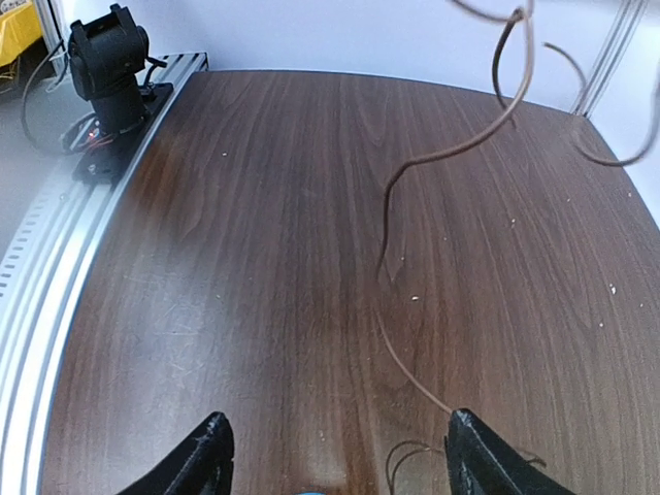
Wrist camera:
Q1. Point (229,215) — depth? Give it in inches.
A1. 12.2 inches.

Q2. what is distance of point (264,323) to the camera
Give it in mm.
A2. 255 millimeters.

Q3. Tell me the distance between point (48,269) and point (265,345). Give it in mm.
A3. 229 millimeters.

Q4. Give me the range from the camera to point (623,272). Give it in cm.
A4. 30.7 centimeters.

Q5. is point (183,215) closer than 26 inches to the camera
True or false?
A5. True.

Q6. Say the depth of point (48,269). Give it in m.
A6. 0.256 meters.

